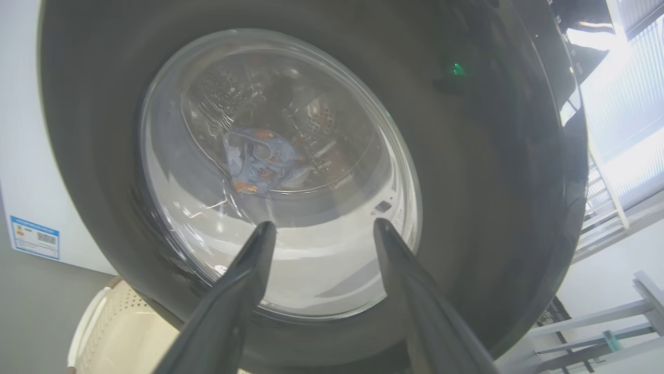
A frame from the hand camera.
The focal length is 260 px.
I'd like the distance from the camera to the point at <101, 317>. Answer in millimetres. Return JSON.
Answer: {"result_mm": 355}
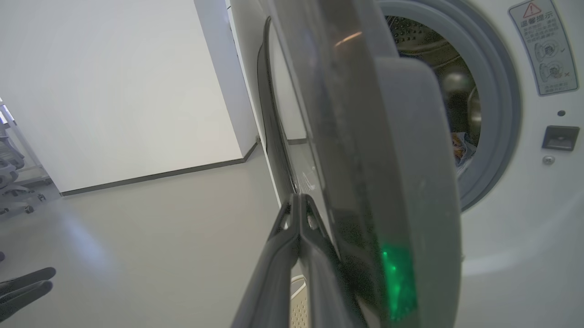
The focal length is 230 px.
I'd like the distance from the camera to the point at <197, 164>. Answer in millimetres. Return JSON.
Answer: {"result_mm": 1569}
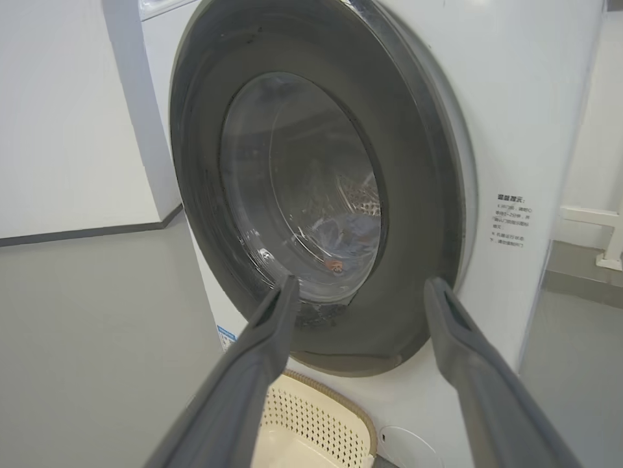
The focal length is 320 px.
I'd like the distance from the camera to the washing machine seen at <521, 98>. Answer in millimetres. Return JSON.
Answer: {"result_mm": 221}
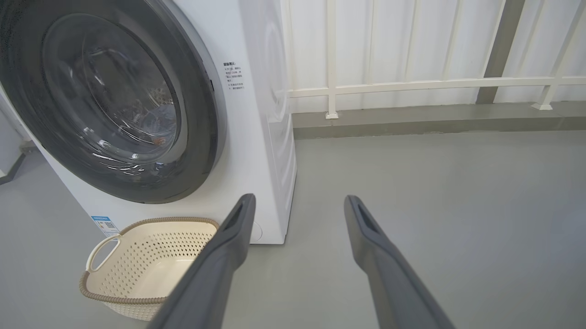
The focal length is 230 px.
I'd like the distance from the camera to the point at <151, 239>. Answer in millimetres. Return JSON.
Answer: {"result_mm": 603}
